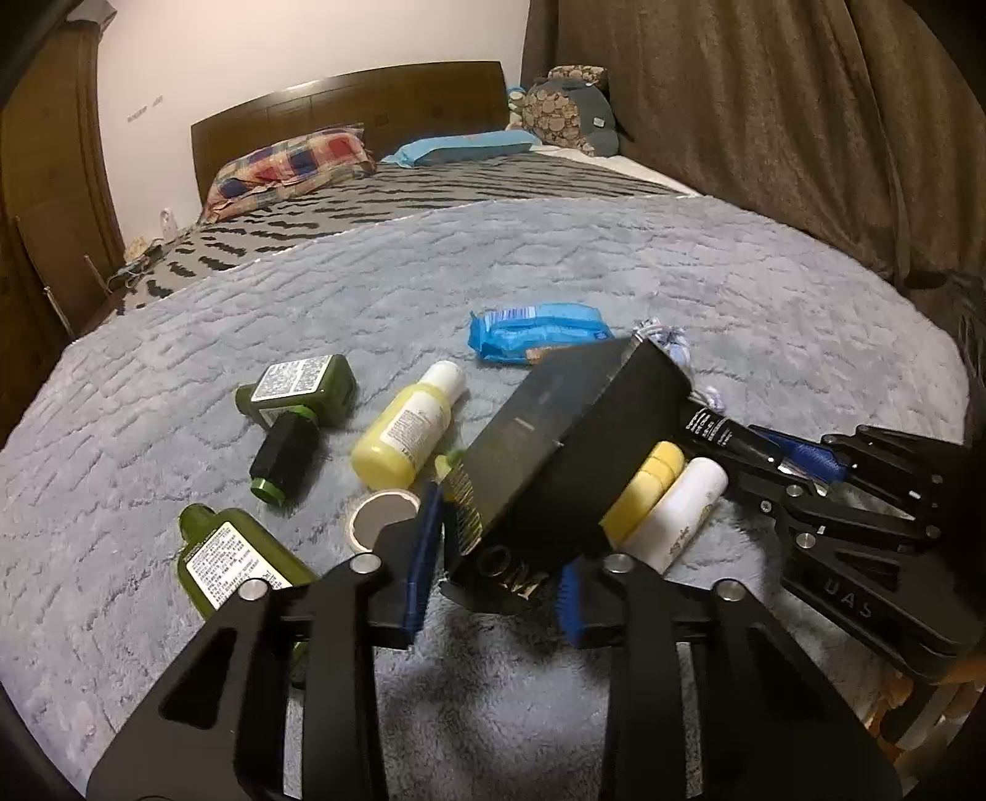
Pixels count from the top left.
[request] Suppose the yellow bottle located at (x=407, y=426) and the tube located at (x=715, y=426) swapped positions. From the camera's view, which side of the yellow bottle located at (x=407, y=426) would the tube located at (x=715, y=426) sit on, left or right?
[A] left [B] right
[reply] A
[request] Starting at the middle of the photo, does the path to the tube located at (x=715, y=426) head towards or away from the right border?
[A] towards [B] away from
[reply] A
